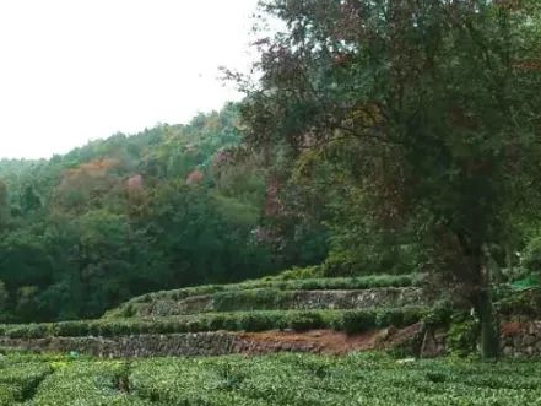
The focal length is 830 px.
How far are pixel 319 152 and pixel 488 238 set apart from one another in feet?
12.2

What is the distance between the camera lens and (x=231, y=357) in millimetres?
20109

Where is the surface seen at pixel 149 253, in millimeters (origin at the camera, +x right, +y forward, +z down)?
(-8019, 54049, 3310)

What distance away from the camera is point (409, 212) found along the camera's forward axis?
17188 mm

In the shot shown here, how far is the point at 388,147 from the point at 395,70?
1463 millimetres

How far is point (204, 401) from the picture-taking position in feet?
32.0

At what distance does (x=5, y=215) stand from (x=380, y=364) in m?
49.0

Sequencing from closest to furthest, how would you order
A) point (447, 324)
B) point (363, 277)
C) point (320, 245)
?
point (447, 324)
point (363, 277)
point (320, 245)

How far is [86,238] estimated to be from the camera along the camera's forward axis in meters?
52.7

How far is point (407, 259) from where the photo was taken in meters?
17.9

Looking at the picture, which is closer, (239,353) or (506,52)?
(506,52)

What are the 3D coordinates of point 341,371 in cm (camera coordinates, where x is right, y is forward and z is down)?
(127, 1511, 306)

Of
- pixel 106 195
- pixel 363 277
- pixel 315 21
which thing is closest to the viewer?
pixel 315 21

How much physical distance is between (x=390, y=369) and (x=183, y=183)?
43.7 metres

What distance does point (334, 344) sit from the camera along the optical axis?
24976 mm

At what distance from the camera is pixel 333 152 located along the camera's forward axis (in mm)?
17405

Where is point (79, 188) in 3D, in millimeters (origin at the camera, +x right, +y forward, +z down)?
(-16191, 69043, -1281)

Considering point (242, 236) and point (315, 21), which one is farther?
point (242, 236)

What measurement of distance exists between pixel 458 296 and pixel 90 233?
3873 cm

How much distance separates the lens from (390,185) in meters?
16.9

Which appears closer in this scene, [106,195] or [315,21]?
[315,21]

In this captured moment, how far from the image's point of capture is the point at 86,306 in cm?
5298

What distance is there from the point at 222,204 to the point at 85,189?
648 inches
